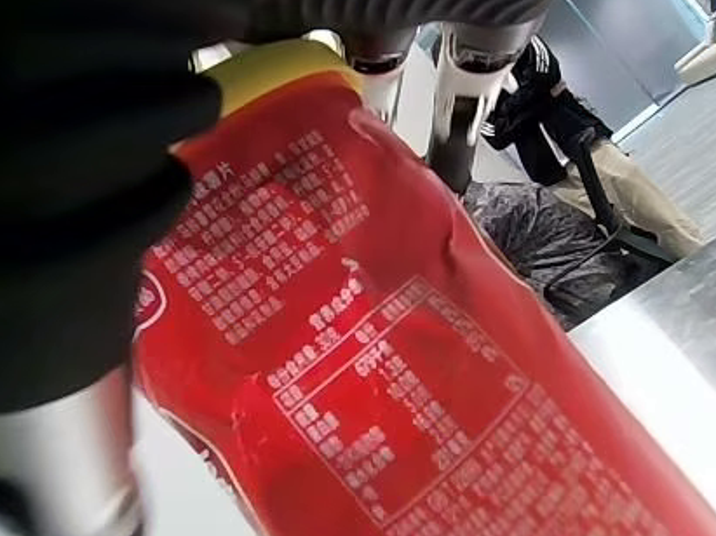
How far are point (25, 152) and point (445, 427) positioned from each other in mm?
65

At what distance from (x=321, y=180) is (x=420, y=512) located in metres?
0.054

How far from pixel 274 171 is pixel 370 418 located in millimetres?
43

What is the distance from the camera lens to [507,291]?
106 mm

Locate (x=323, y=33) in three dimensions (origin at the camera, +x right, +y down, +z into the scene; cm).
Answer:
(-0.6, -4.2, 9.8)

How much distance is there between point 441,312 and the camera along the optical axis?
89 millimetres

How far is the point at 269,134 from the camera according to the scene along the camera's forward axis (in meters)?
0.091

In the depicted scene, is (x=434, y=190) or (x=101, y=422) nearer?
(x=101, y=422)

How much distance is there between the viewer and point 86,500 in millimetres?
74

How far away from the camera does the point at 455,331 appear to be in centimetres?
8.7

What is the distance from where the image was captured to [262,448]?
0.278 feet

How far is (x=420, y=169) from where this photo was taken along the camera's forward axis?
97 mm

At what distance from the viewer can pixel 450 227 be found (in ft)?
0.318

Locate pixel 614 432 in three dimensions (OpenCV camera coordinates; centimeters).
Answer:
(4.7, 3.1, 10.4)

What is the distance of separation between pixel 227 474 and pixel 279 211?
4.5 centimetres

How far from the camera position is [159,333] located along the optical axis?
8.7cm

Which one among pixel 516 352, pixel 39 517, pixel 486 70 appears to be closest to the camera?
pixel 39 517

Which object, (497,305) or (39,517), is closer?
(39,517)

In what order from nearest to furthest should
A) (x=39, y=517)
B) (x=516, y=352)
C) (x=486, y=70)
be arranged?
(x=39, y=517), (x=516, y=352), (x=486, y=70)

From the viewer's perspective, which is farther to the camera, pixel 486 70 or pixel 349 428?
pixel 486 70

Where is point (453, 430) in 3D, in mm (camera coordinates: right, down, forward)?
(14, 25, 83)

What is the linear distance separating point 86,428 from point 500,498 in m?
0.059

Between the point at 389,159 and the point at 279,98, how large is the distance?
0.071 feet
